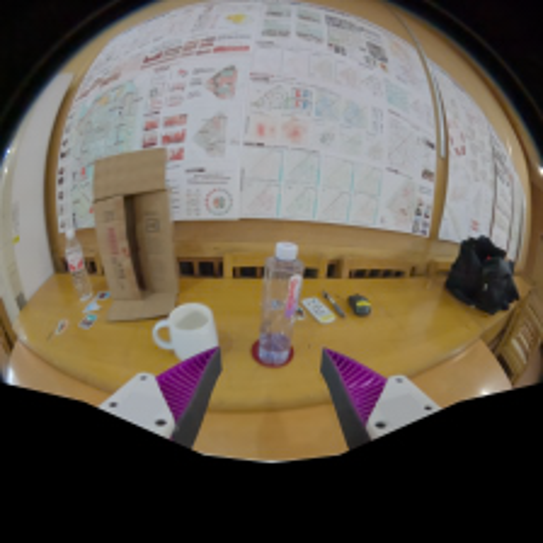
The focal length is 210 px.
Q: If a reach ended at the white cup instead of the slim bottle located at (284, 272), which way must the arm go to fix it, right or left?
A: right
Q: In standard pixel coordinates, does the slim bottle located at (284, 272) have a larger x-coordinate than the white cup?
A: yes
Q: Which image direction, left or right, takes a centred tool away from the cardboard box located at (134, 224)?
A: right
Q: Does moving the cardboard box located at (134, 224) to the image centre require increasing its x-coordinate?
A: yes
